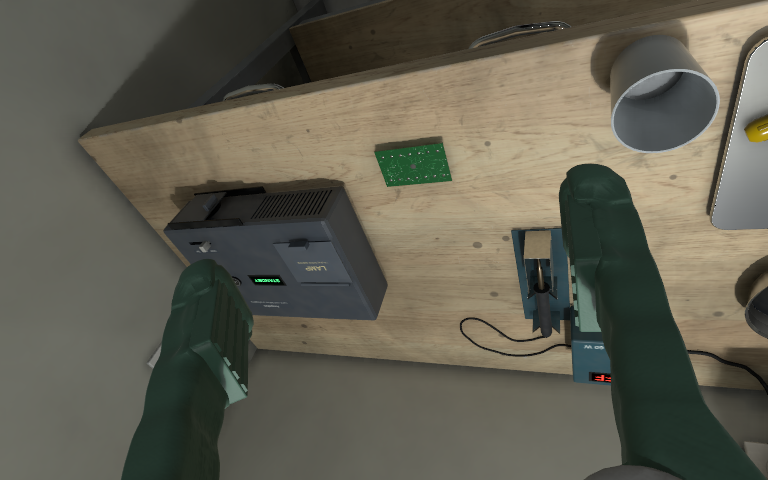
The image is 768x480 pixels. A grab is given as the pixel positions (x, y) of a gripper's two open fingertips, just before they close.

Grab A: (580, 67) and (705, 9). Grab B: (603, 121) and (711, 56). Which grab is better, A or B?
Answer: B

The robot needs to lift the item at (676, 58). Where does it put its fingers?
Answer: [[601, 118], [720, 71]]

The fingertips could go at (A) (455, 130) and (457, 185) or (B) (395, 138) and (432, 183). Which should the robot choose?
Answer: B

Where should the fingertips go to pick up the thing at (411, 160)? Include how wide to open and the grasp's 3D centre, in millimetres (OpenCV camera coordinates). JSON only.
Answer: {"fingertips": [[407, 133], [417, 186]], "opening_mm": 81, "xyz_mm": [37, -102, 556]}

